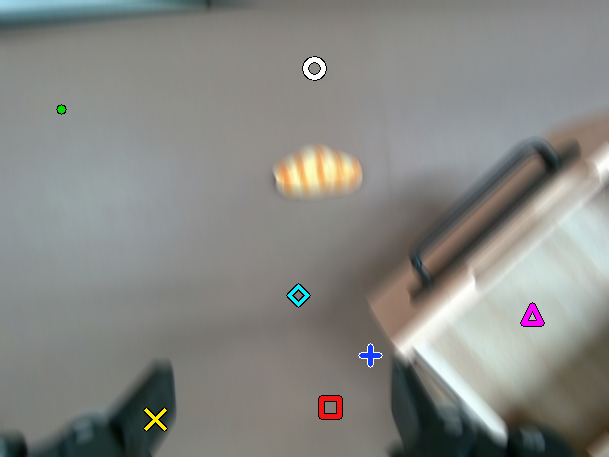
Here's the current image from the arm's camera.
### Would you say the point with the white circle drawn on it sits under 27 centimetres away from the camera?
Nope

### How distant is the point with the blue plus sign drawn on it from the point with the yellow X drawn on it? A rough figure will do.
Estimated: 53 centimetres.

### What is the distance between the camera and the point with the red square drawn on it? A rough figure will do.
Roughly 62 centimetres.

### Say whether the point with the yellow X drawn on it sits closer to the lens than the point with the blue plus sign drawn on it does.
Yep

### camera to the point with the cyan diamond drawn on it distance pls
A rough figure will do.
The point with the cyan diamond drawn on it sits about 61 centimetres away.

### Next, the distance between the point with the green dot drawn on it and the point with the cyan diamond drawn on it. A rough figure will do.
That's roughly 49 centimetres.

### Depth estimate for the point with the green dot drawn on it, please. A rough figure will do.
It's roughly 59 centimetres from the lens.

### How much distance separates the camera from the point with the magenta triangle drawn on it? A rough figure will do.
Roughly 40 centimetres.

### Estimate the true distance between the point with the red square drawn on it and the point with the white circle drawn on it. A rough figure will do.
It's about 56 centimetres.

